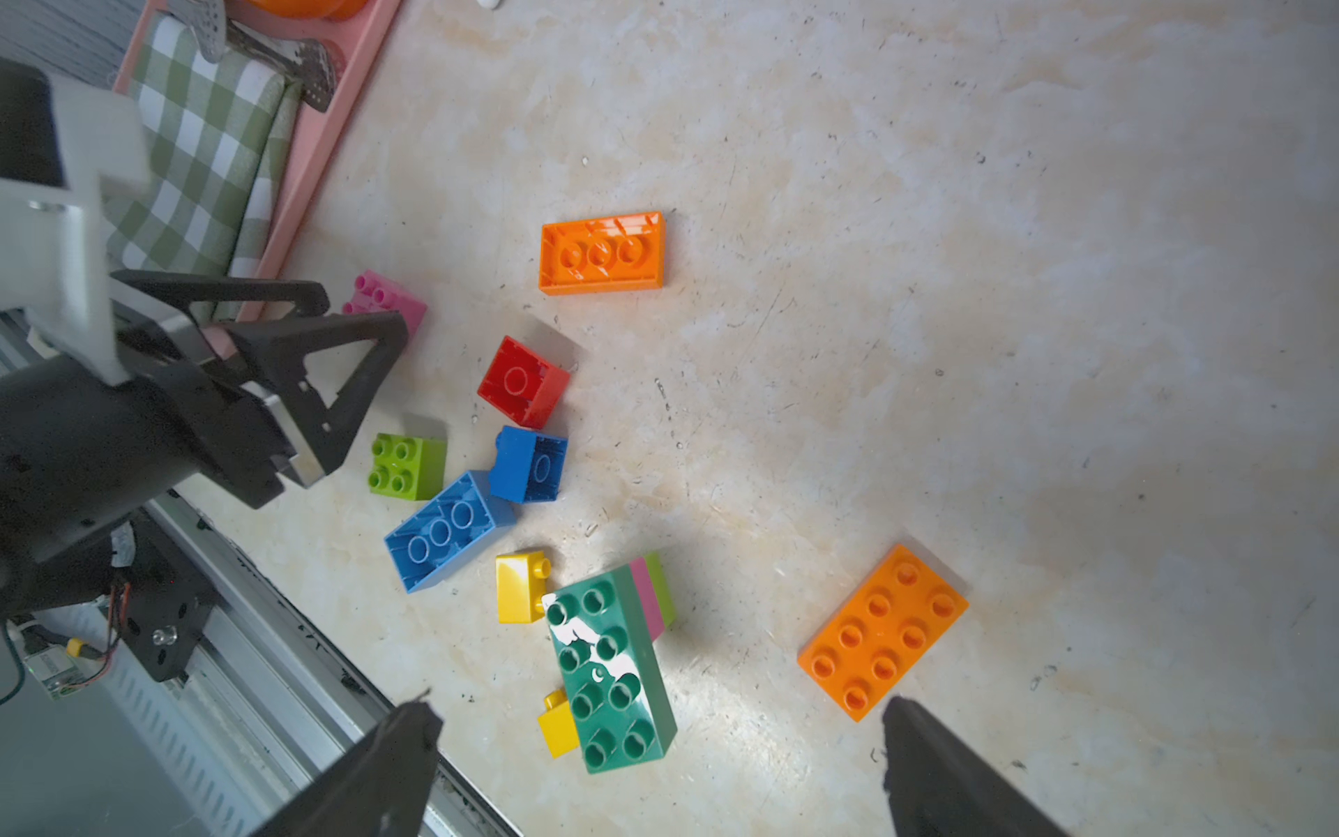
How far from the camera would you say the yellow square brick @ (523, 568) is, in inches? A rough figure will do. 9
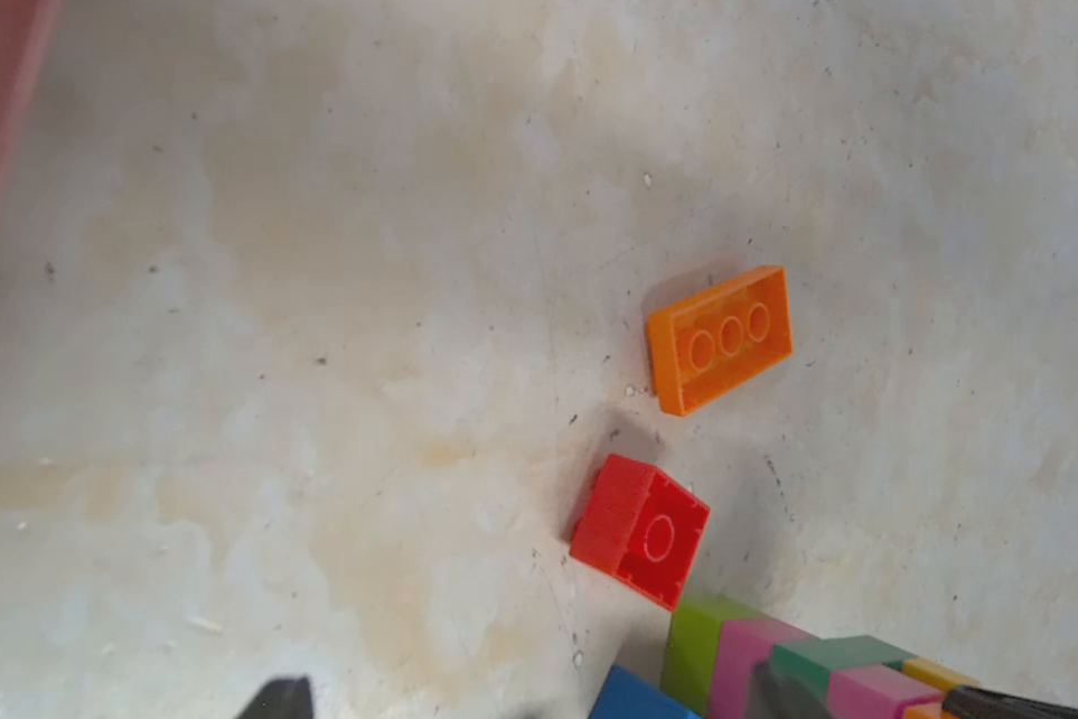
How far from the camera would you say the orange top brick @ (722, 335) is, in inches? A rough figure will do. 10
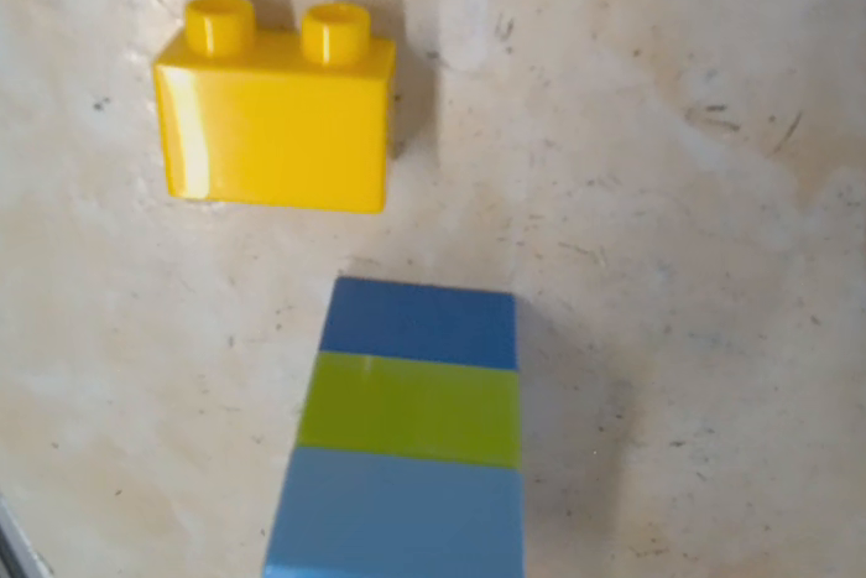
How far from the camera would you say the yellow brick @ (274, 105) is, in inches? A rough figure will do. 4
